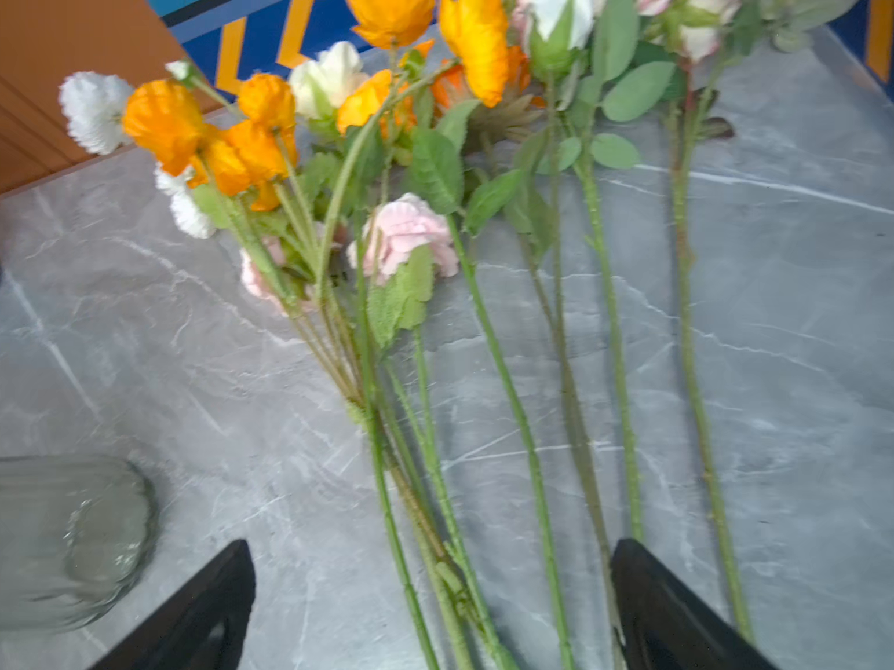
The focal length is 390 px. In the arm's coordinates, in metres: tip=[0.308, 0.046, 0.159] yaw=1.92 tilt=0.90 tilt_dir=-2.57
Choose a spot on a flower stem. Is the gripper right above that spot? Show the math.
Flower stem: at (463, 256)
Where the gripper would land: (497, 531)
Error right in the picture ≈ -0.008 m
Error up in the picture ≈ 0.158 m
Picture right, in the arm's axes = (cos(yaw), sin(yaw)) = (cos(1.92), sin(1.92)) = (-0.342, 0.940)
Picture up, in the arm's axes = (-sin(yaw), cos(yaw)) = (-0.940, -0.342)
Move = error right * picture right + error up * picture up = -0.008 * (-0.342, 0.940) + 0.158 * (-0.940, -0.342) = (-0.146, -0.062) m
New position = tip + move = (0.308, 0.046) + (-0.146, -0.062) = (0.162, -0.016) m
Distance to move = sqrt((-0.146)^2 + (-0.062)^2) = 0.159 m
Lined up (within 0.02 m)? 0.159 >= 0.02, so no
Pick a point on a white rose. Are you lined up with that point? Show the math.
White rose: at (331, 76)
Where the gripper would land: (497, 531)
Error right in the picture ≈ -0.109 m
Error up in the picture ≈ 0.328 m
Picture right, in the arm's axes = (cos(yaw), sin(yaw)) = (cos(1.92), sin(1.92)) = (-0.342, 0.940)
Picture up, in the arm's axes = (-sin(yaw), cos(yaw)) = (-0.940, -0.342)
Move = error right * picture right + error up * picture up = -0.109 * (-0.342, 0.940) + 0.328 * (-0.940, -0.342) = (-0.271, -0.215) m
New position = tip + move = (0.308, 0.046) + (-0.271, -0.215) = (0.037, -0.169) m
Distance to move = sqrt((-0.271)^2 + (-0.215)^2) = 0.346 m
Lined up (within 0.02 m)? 0.346 >= 0.02, so no
